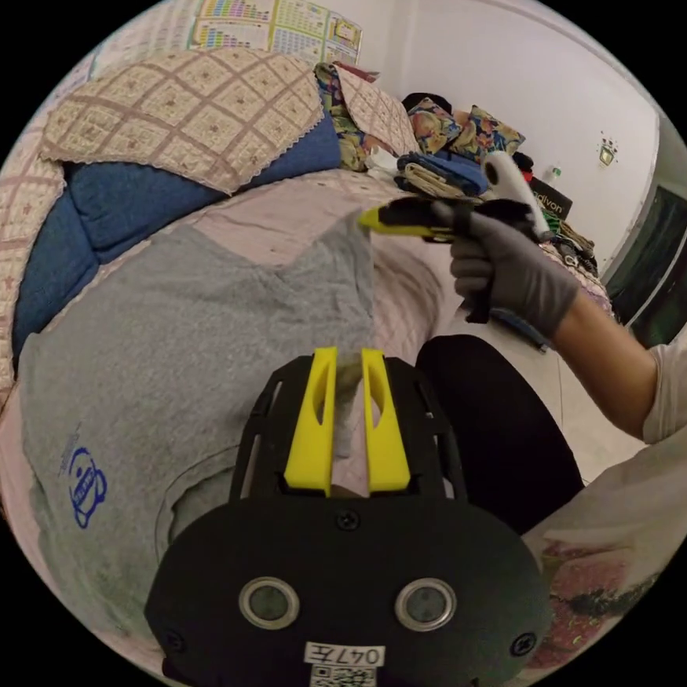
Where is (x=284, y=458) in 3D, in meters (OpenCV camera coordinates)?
(-0.020, 0.038, 0.066)

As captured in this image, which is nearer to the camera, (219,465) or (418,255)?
(219,465)

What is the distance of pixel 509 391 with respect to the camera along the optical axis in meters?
0.242

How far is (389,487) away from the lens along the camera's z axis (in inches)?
2.30

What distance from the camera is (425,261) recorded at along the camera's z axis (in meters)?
0.425

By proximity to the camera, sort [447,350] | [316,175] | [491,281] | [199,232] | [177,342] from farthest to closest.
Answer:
[316,175]
[199,232]
[447,350]
[177,342]
[491,281]

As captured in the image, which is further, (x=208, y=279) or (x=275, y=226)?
(x=275, y=226)

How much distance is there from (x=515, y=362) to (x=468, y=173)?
1023 millimetres

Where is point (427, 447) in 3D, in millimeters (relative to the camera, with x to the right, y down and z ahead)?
(29, 36, 68)

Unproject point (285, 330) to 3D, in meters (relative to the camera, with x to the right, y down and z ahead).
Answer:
(-0.071, -0.017, 0.264)

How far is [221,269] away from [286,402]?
0.337m

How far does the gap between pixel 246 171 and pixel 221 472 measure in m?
0.781

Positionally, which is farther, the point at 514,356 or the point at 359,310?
the point at 514,356

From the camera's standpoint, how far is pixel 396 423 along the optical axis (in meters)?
0.077

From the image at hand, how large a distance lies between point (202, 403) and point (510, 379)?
386 millimetres

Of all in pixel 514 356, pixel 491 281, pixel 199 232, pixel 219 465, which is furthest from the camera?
pixel 514 356

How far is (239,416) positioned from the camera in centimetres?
19.9

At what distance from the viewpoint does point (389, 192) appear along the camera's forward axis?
29.91 inches

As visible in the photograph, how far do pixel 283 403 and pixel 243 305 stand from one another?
0.237 meters

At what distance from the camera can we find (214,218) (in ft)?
1.509

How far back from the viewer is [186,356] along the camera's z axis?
9.00 inches

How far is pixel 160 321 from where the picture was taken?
0.836 feet

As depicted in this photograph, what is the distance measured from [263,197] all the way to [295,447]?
0.729 m
